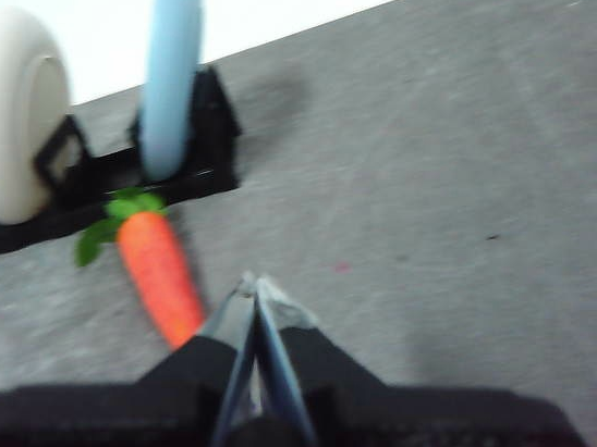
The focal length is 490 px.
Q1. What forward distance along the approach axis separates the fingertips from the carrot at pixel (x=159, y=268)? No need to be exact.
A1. Still 17 cm.

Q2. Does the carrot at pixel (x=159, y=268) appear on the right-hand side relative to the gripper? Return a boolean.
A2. false

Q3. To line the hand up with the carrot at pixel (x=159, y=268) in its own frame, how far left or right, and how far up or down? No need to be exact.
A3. The gripper should go 6 cm left and 9 cm down.

